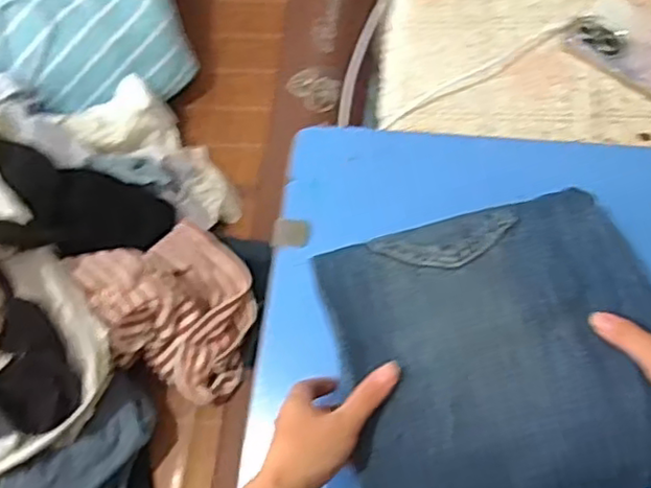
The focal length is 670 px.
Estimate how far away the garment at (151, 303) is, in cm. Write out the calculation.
Opposite edges: (126, 248), (209, 405)
Physical span ≈ 22.7 cm
Span in the image = √((209 - 126)² + (405 - 248)²) = 178 px
Distance from the camera = focal length × physical span / span in the image = 670 × 22.7 / 178 = 85.4 cm
